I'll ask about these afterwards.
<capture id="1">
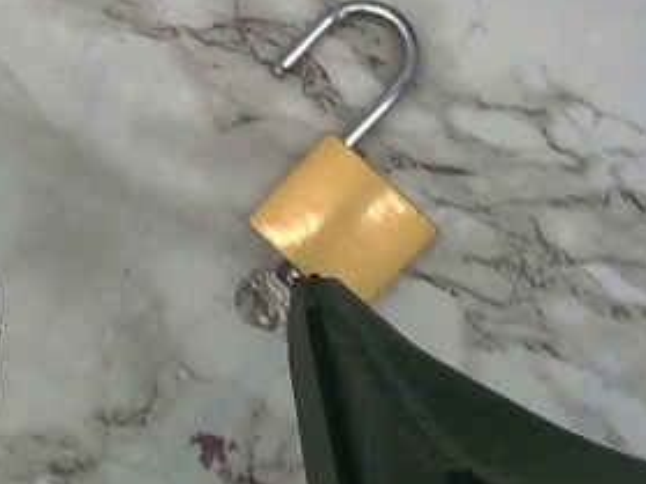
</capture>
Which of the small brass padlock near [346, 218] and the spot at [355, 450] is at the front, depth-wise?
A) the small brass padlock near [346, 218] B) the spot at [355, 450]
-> B) the spot at [355, 450]
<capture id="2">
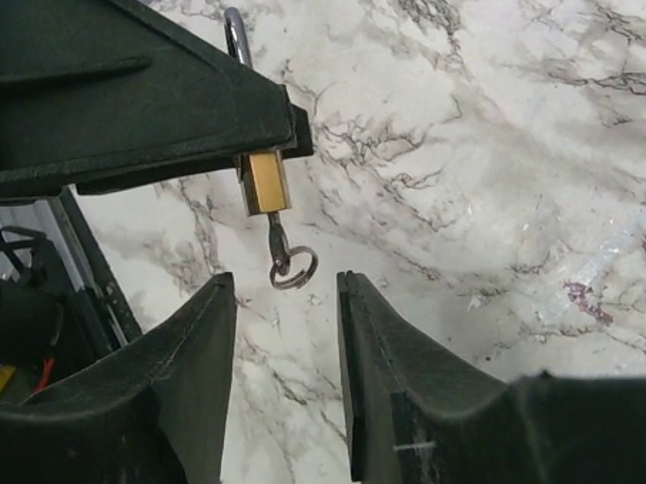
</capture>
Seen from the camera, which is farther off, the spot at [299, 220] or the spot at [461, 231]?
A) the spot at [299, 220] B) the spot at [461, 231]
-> A) the spot at [299, 220]
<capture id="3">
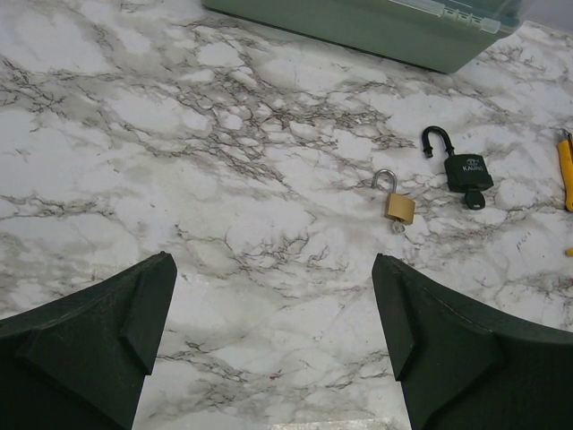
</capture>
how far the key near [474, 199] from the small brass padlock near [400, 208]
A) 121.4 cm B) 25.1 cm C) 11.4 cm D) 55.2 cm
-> C) 11.4 cm
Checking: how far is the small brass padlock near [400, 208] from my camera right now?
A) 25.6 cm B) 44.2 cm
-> B) 44.2 cm
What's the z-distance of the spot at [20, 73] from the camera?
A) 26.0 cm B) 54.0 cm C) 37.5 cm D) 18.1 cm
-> C) 37.5 cm
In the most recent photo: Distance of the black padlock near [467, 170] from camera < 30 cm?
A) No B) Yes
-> A) No
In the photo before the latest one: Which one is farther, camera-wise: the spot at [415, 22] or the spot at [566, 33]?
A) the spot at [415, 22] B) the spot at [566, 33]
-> A) the spot at [415, 22]
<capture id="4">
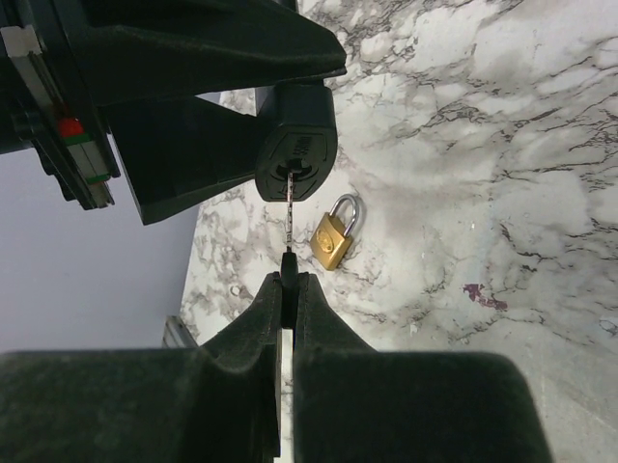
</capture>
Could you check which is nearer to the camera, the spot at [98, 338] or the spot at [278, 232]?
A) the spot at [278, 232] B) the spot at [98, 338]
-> A) the spot at [278, 232]
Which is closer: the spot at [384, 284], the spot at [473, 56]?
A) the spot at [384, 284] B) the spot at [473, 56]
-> B) the spot at [473, 56]
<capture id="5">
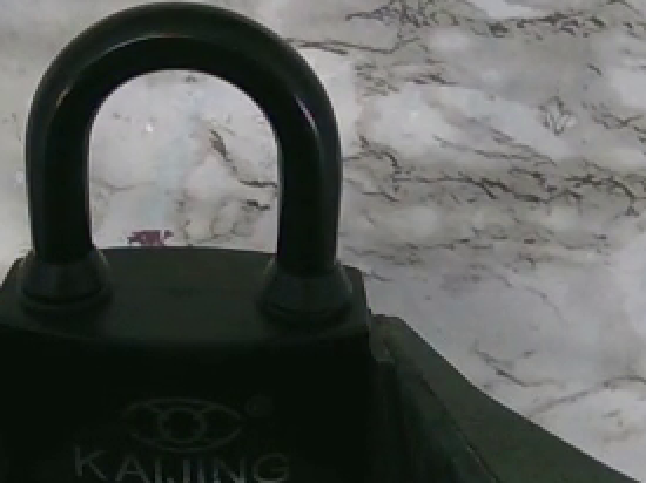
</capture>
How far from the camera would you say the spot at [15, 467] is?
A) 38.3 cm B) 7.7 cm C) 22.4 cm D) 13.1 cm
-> D) 13.1 cm
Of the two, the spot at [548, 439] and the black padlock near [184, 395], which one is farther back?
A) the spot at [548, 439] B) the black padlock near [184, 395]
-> B) the black padlock near [184, 395]
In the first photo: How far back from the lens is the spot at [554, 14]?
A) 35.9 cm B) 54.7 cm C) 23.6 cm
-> C) 23.6 cm
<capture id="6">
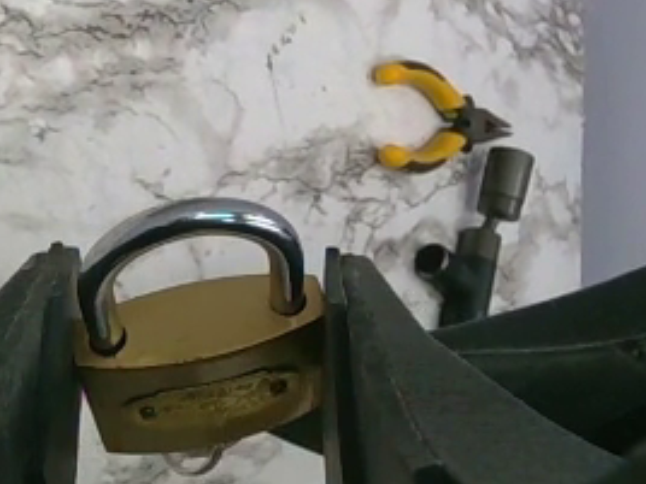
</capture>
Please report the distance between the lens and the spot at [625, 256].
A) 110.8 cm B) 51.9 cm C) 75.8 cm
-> C) 75.8 cm
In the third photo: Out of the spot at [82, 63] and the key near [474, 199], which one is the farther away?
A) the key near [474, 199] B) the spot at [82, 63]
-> A) the key near [474, 199]
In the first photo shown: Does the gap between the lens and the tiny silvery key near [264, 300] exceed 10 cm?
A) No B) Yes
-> B) Yes
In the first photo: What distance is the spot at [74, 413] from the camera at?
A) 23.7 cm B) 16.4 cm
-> A) 23.7 cm
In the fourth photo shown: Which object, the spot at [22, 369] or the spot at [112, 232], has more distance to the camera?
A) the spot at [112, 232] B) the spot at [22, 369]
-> A) the spot at [112, 232]
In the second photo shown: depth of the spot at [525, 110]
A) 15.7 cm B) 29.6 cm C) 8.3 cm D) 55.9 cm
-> B) 29.6 cm
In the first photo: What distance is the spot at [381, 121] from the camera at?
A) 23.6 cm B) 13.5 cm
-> A) 23.6 cm
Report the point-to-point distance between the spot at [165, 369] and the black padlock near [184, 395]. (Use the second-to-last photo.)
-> 0.5 cm
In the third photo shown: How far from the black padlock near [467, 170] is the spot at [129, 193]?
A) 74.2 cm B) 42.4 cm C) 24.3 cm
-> B) 42.4 cm
